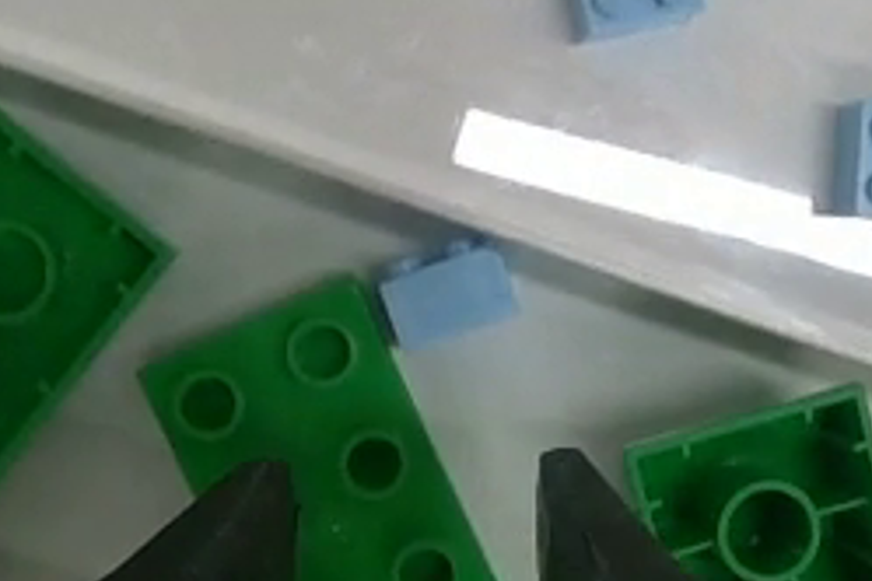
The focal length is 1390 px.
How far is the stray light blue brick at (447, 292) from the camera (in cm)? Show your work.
Actual span ≈ 1.6 cm
Opposite edges: (388, 312), (504, 274)
Span in the image = √((504 − 388)² + (312 − 274)²) = 122 px
Distance from the camera = focal length × actual span / span in the image = 1390 × 1.6 / 122 = 18.2 cm
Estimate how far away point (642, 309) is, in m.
0.195
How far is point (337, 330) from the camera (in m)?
0.180
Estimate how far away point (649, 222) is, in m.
0.194
